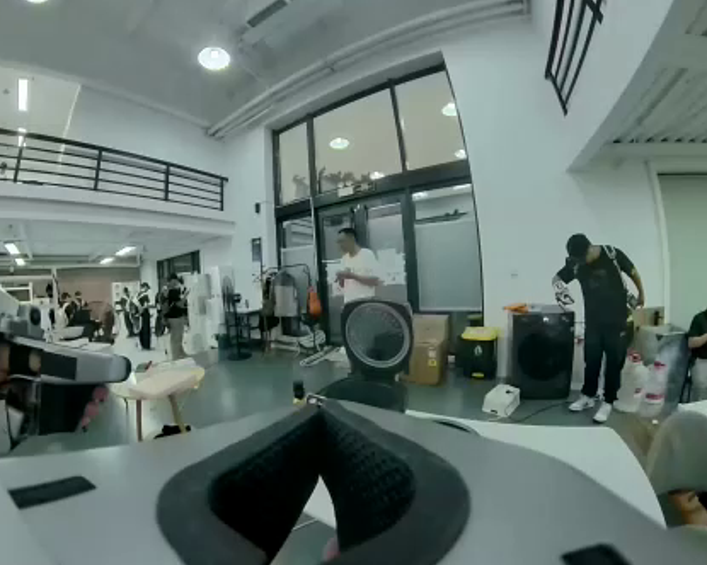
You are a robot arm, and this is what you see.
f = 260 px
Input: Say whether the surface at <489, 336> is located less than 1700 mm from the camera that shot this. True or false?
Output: False
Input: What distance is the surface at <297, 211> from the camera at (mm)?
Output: 4478 mm.
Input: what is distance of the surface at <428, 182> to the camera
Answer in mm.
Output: Roughly 3490 mm from the viewpoint.
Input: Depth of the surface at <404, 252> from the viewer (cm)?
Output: It's about 374.3 cm away.
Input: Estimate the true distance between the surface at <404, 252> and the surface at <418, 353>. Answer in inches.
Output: It's about 59.7 in.
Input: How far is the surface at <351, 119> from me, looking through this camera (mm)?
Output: Roughly 4017 mm from the viewpoint.
